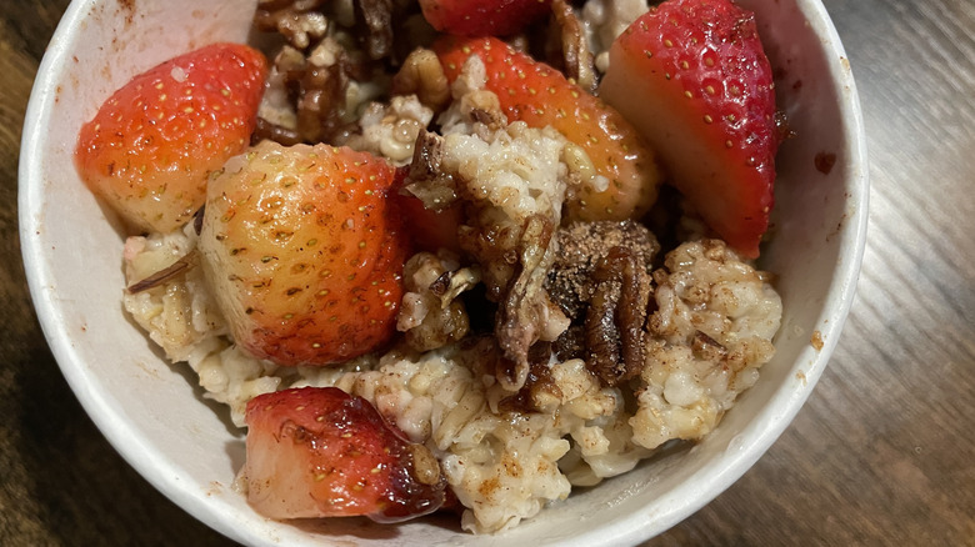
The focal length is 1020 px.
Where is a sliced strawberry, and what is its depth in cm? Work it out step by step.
Pixel: (571, 120)
Endpoints: (446, 38), (651, 202)
Apparent size = √((651 − 446)² + (202 − 38)²) = 263 px
Physical size ≈ 3.7 cm
Distance from the camera = focal length × physical size / apparent size = 1020 × 3.7 / 263 = 14.3 cm
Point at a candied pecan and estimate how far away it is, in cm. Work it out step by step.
Pixel: (616, 317)
Endpoints: (613, 385), (621, 247)
Apparent size = √((621 − 613)² + (385 − 247)²) = 138 px
Physical size ≈ 1.8 cm
Distance from the camera = focal length × physical size / apparent size = 1020 × 1.8 / 138 = 13.3 cm
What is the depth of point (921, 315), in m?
0.176
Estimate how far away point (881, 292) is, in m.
0.178
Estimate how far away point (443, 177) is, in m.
0.129
